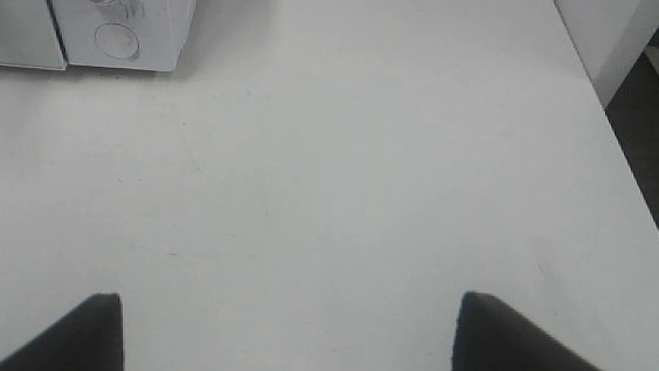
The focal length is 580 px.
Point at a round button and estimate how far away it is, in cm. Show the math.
Location: (116, 39)
Opposite edges: (95, 41), (137, 41)
Size in the image = 137 − 95 = 42 px
Actual size ≈ 3.5 cm
Depth = focal length × actual size ÷ size in the image = 580 × 3.5 ÷ 42 = 48.3 cm
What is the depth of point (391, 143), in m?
0.50
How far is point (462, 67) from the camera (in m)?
0.57
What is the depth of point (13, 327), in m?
0.37
